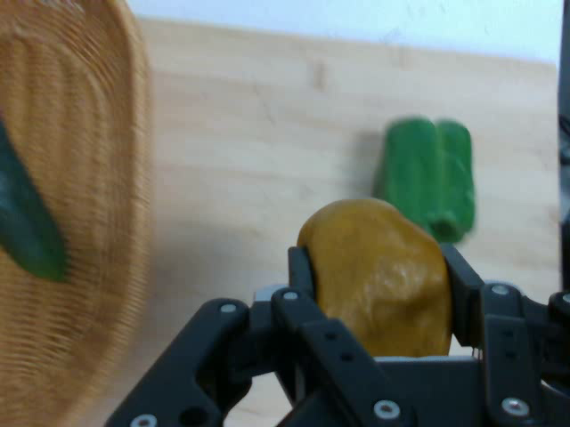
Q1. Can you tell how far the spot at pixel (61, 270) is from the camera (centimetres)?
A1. 35.7 centimetres.

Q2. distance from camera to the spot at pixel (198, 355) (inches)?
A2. 4.7 inches.

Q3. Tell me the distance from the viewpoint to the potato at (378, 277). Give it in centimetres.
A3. 16.3 centimetres.

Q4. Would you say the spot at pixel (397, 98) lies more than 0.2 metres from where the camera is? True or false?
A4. True.

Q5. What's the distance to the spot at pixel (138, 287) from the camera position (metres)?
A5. 0.308 metres.

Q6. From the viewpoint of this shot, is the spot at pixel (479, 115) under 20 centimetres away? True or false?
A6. False.

